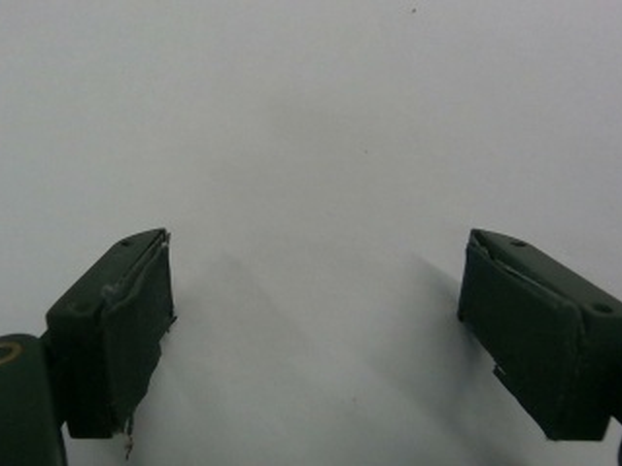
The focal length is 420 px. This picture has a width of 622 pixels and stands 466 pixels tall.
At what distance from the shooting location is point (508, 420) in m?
0.097

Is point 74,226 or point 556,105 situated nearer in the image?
point 74,226

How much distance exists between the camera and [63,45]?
0.149 m

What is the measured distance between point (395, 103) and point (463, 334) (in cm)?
7.8

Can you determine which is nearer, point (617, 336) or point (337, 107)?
point (617, 336)

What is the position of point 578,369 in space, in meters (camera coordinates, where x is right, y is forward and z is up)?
(0.038, 0.063, -0.020)

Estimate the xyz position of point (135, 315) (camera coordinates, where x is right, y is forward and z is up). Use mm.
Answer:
(-29, 67, -13)

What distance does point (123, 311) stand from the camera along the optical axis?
6.2 centimetres

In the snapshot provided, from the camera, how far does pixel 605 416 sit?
6.4 cm

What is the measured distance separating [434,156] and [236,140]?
0.202 feet

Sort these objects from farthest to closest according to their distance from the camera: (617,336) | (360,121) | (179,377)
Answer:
(360,121), (179,377), (617,336)

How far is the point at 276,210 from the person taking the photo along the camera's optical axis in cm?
12.0

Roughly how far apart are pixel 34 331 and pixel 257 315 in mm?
54

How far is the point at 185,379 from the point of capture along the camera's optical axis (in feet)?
0.312

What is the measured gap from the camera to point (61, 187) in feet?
0.389

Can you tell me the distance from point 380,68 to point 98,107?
0.098m

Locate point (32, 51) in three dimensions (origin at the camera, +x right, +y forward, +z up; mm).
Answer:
(-102, 147, 67)

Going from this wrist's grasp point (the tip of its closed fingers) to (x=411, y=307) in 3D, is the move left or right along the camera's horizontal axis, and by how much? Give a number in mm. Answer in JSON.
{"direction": "right", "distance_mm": 24}

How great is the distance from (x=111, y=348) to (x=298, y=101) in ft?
0.344

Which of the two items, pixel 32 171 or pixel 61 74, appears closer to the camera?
pixel 32 171

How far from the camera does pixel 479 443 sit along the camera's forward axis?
0.308ft

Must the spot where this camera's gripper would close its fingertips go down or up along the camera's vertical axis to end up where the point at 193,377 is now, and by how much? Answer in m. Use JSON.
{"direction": "down", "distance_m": 0.027}

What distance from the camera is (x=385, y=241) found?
0.117 m

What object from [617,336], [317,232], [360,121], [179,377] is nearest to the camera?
[617,336]

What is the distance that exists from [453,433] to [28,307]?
0.105 m

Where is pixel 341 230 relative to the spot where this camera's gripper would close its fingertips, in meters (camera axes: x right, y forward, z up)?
(0.007, 0.005, 0.007)

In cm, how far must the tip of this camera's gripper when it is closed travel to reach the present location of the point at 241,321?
2.5
